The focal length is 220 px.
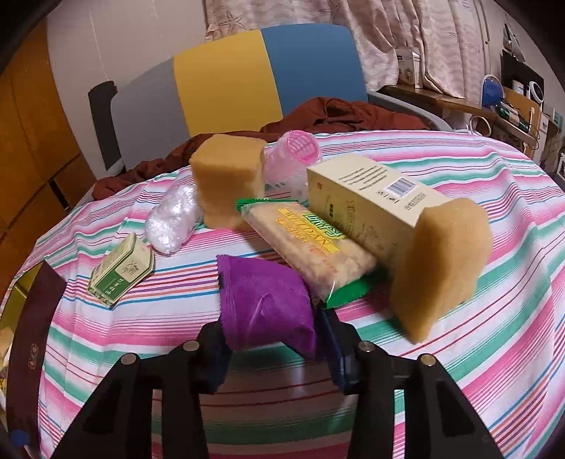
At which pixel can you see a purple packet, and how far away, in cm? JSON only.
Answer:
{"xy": [267, 300], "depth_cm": 9.2}

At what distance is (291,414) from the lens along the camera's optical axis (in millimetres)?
85

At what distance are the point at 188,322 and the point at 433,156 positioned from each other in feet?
1.165

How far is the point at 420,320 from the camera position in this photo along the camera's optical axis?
3.54 inches

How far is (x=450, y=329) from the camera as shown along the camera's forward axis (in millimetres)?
95

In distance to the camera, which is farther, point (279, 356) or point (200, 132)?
point (200, 132)

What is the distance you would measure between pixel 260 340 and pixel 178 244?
13.2 cm

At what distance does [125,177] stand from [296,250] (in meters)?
0.560

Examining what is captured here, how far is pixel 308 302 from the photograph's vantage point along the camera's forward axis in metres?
0.107

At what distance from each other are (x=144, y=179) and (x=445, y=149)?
2.024ft

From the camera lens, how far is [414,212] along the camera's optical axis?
4.02 inches

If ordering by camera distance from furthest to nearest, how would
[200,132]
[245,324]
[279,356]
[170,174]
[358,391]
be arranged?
1. [200,132]
2. [170,174]
3. [279,356]
4. [245,324]
5. [358,391]

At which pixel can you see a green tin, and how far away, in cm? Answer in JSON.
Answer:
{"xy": [122, 270], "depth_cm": 14.9}

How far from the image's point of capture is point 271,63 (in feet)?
1.959

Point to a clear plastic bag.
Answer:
[173,219]

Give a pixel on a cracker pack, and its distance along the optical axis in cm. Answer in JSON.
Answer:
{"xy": [311, 244], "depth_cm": 12.5}

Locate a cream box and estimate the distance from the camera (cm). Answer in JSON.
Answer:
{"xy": [374, 201], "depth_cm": 11.4}

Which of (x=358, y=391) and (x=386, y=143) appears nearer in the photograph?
(x=358, y=391)

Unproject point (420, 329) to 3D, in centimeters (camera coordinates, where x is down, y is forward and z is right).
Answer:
(4.5, 9.3, 7.8)

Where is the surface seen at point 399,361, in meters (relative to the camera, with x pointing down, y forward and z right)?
(0.046, 0.067, 0.049)

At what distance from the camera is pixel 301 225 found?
0.140 metres

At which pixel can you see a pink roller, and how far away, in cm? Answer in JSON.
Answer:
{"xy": [297, 152], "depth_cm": 16.7}

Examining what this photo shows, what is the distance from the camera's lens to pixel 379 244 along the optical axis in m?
0.122
